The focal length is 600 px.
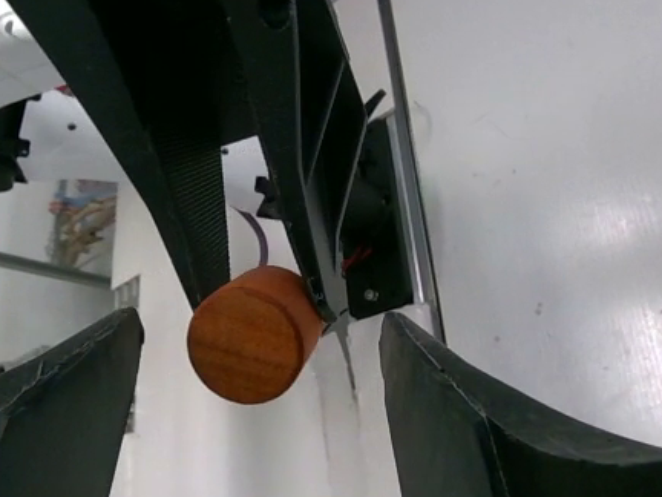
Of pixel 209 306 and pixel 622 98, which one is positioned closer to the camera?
pixel 209 306

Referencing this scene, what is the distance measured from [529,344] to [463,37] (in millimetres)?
302

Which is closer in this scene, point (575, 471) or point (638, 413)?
point (575, 471)

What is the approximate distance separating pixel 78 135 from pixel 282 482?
39.7cm

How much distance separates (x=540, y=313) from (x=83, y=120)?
37.4cm

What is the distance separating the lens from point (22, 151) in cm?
42.9

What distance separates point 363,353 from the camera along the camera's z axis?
57.5 cm

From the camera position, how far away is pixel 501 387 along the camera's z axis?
0.098m

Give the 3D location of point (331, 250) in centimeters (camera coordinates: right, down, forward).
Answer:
(0.0, 0.1, 17.3)

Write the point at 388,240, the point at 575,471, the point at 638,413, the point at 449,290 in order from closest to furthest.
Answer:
the point at 575,471
the point at 638,413
the point at 449,290
the point at 388,240

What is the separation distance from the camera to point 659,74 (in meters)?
0.450

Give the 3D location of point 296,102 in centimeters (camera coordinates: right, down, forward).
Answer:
(-0.9, -3.6, 14.8)

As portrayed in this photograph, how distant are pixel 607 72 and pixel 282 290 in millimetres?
428

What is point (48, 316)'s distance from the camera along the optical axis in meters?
2.373

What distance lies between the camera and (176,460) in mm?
754

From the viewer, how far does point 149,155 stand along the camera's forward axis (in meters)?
0.159

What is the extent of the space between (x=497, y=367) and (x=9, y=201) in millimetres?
2497

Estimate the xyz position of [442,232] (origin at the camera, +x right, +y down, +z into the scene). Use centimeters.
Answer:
(9.8, -1.5, 55.0)

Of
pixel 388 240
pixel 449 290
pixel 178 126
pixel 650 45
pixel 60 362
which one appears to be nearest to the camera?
pixel 60 362

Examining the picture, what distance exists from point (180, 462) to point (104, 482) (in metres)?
0.681

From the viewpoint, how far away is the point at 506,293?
1.614 feet

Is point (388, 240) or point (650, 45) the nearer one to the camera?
point (650, 45)

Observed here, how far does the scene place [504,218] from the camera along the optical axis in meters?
0.511
